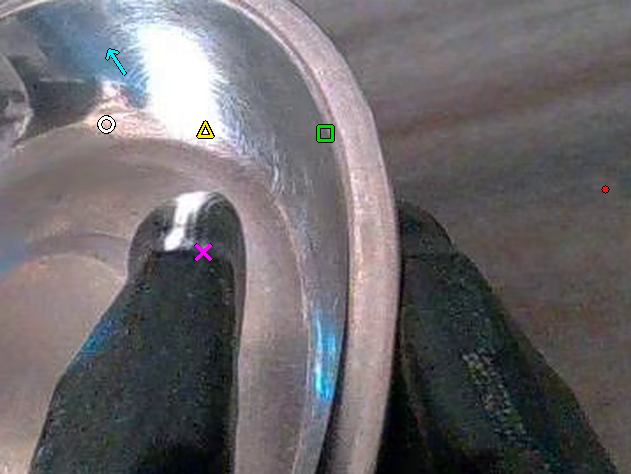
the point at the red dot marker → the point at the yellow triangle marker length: 3.0 inches.
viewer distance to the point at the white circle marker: 6.5 inches.
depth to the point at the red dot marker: 4.7 inches.
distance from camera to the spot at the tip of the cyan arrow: 6.0 inches.
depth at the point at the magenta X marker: 3.2 inches.
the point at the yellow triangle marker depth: 5.9 inches.
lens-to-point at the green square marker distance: 3.8 inches.
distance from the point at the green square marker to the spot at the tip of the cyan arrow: 3.1 inches.
